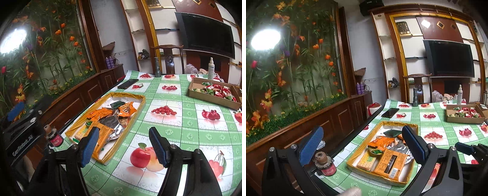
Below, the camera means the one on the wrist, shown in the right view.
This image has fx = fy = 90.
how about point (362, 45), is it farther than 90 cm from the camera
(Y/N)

Y

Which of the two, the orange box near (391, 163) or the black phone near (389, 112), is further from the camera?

The black phone

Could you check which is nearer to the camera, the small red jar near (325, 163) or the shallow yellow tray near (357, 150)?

The small red jar

